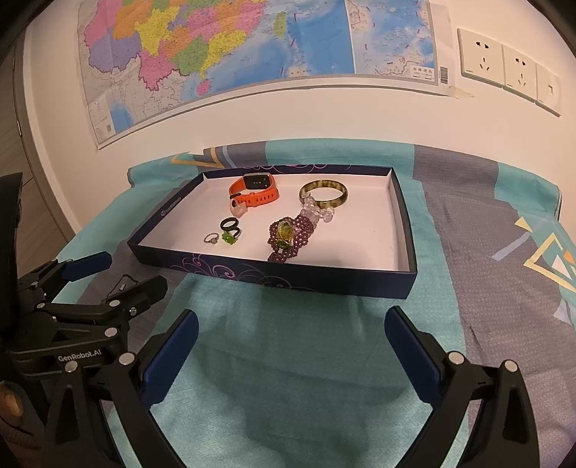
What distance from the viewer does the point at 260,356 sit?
0.463 ft

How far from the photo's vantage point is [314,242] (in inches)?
8.90

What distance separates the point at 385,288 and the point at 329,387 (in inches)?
3.21

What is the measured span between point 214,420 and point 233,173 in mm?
327

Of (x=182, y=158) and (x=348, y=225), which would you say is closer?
(x=348, y=225)

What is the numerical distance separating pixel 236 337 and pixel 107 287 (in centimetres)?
19.8

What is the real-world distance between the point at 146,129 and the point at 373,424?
2.161 feet

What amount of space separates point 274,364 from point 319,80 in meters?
0.38

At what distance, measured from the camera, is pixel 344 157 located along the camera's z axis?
0.36m

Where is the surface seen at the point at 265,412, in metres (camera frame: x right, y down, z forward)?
(-0.014, 0.109, 0.108)

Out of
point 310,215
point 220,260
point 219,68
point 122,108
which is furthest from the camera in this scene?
point 122,108

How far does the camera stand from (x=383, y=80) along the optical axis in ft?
0.90

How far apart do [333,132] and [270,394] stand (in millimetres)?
372

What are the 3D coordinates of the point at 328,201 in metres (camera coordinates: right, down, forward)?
(0.047, -0.038, 0.262)

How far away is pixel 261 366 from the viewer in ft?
0.45

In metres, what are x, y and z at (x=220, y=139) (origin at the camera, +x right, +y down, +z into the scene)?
(-0.138, -0.194, 0.423)

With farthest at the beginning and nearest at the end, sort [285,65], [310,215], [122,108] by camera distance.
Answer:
[122,108] → [285,65] → [310,215]

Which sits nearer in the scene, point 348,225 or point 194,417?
point 194,417

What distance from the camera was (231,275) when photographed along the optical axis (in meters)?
0.20

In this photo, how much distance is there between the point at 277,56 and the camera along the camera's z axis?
0.967 ft

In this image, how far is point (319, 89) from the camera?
0.32 metres

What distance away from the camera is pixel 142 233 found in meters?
0.25

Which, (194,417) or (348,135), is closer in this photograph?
(194,417)
